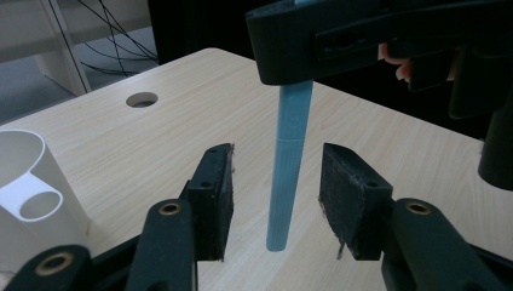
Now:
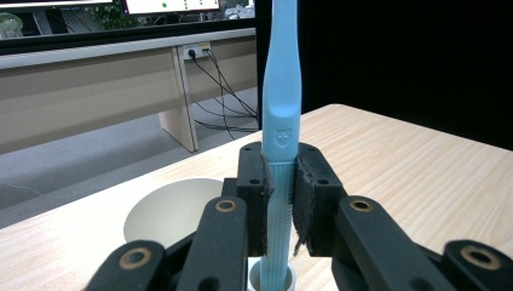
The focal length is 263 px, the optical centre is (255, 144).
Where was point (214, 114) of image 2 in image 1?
[111, 57]
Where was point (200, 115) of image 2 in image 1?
[92, 59]
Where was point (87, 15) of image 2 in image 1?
out of view
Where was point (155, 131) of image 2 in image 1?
[35, 79]
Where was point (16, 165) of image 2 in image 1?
out of view
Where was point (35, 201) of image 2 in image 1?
out of view
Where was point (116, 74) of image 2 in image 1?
out of view
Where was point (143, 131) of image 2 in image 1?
[17, 79]
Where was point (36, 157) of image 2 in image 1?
out of view
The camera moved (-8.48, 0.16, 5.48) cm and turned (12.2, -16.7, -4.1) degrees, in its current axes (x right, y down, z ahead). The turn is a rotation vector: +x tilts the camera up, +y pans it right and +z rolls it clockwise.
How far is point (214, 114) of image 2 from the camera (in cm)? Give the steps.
Same point in image 1: (111, 57)
Lens distortion: small
Corrected for the turn = (111, 57) rotated by (-12.2, 16.7, 4.1) degrees = (207, 116)
Parallax in x = 207 - 214 = -7 px, too small to triangulate
Estimated depth ≈ 205.9 cm
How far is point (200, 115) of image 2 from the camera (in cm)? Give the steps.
Same point in image 1: (92, 59)
Lens distortion: small
Corrected for the turn = (92, 59) rotated by (-12.2, 16.7, 4.1) degrees = (192, 117)
Parallax in x = 192 - 200 = -8 px, too small to triangulate
Estimated depth ≈ 204.7 cm
